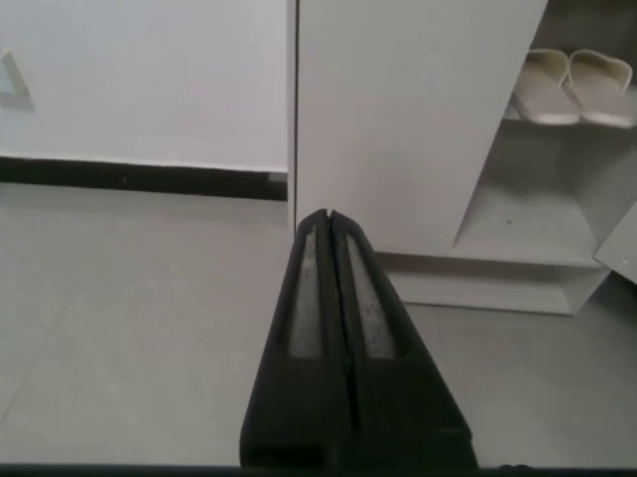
**the depth at the spot at (166, 387)? Round it. Don't use digits.**
sixty centimetres

**Tell me the distance from the viewpoint to the spot at (546, 78). Round it. Don't use digits.**
fifty-seven centimetres

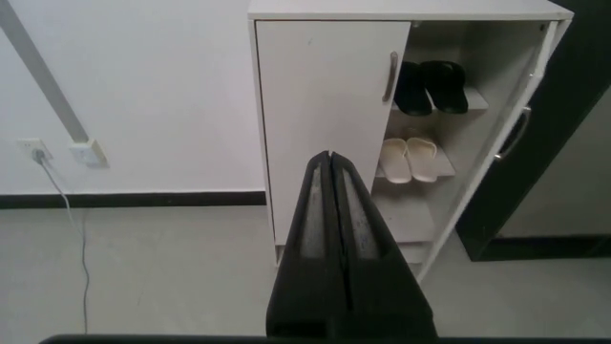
**the depth at the spot at (560, 190)? Round it. Don't use digits.**
seventy-five centimetres

**Tell me the distance from the viewpoint to the spot at (78, 233). Round it. Don't use digits.**
ninety-eight centimetres

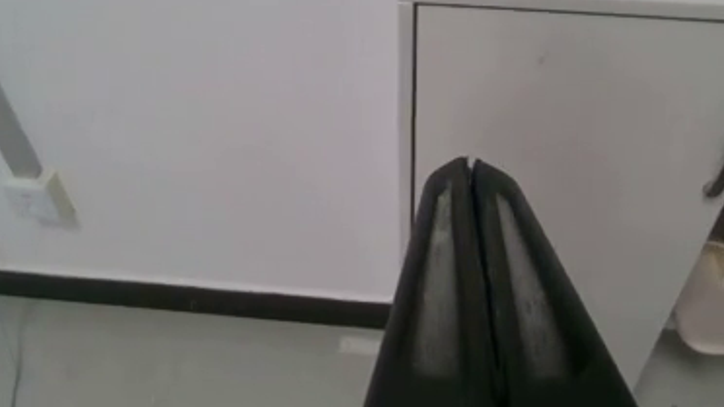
**the depth at the spot at (652, 166)? Round it. Don't use digits.**
forty-one centimetres

**Tell me the distance from the viewpoint to the spot at (232, 263). Round it. Don't use digits.**
ninety-five centimetres

